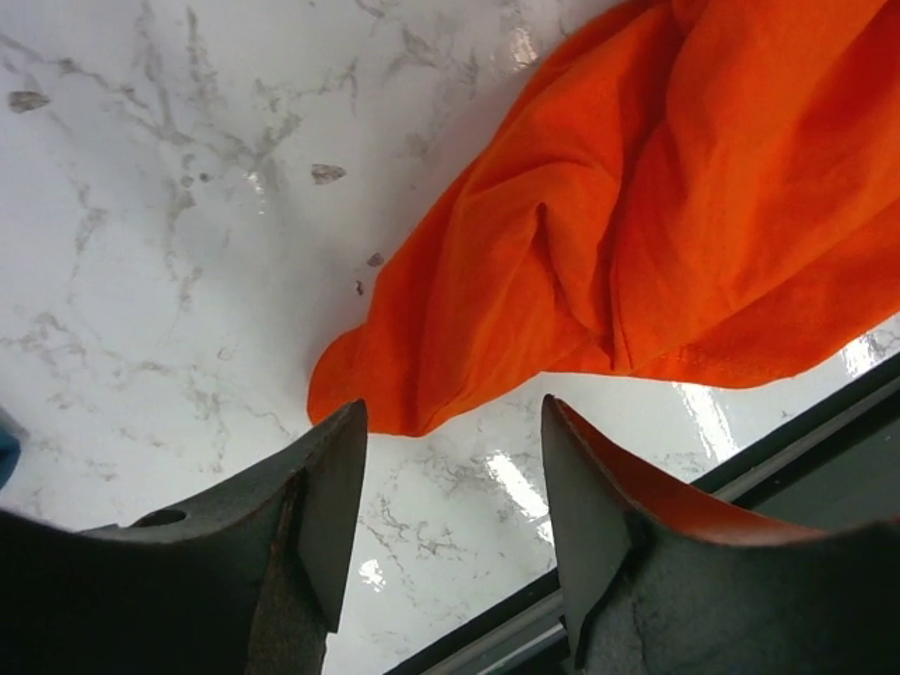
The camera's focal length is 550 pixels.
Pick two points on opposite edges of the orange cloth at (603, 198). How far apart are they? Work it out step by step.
Real size ≈ 11.7 cm
Opposite edges: (579, 32), (629, 374)
Apparent size = √((629 − 579)² + (374 − 32)²) = 346 px
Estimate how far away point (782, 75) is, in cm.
14.8
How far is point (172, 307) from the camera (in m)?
0.189
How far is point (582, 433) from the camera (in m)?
0.116
